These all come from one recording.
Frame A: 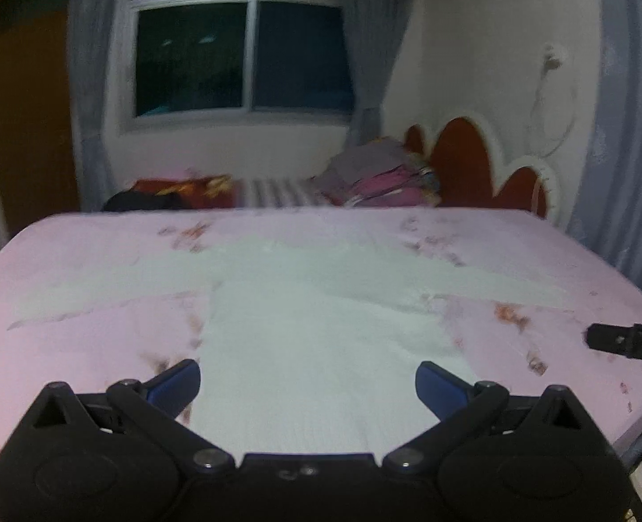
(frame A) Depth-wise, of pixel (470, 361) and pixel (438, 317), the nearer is pixel (470, 361).
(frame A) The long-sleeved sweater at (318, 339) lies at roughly 44.5 cm from the camera.
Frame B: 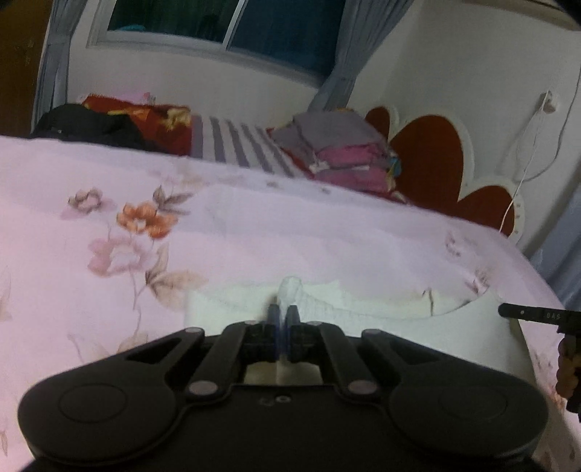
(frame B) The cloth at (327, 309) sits 21.8 cm from the camera.
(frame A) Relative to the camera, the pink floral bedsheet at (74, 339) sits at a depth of 36.5 cm.
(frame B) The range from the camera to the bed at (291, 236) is 29.6 cm.
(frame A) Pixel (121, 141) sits 179.5 cm from the camera.
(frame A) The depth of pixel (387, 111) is 215.7 cm.
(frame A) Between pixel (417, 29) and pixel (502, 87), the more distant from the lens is pixel (417, 29).
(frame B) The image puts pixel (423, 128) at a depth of 134.4 cm.
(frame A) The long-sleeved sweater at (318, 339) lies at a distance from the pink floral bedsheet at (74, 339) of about 35.7 cm.
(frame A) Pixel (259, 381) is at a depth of 36.3 cm.
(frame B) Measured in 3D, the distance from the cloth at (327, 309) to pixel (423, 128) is 156.6 cm.
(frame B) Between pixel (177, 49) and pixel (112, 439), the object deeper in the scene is pixel (177, 49).
